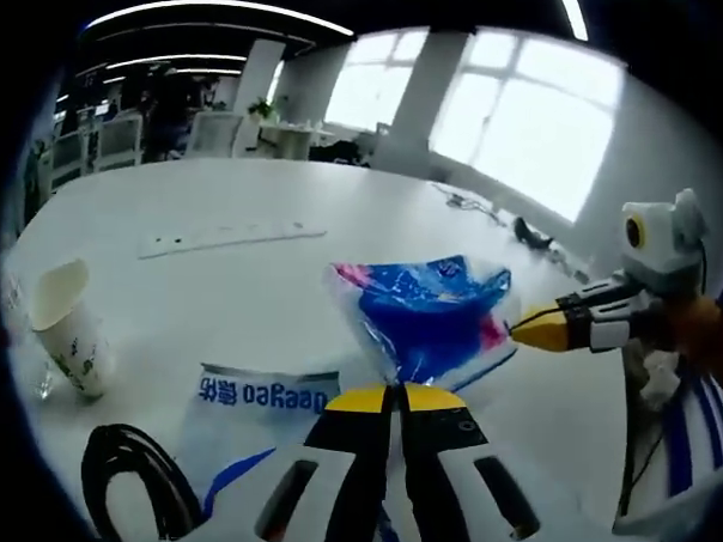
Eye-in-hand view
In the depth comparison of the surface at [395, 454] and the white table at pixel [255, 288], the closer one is the surface at [395, 454].
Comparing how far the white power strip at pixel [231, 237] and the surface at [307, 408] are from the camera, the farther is the white power strip at pixel [231, 237].
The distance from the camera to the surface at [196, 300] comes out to 21 centimetres.
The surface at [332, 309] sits 26 centimetres from the camera.
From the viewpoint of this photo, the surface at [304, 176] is 69 centimetres away.
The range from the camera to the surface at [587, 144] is 125 centimetres.
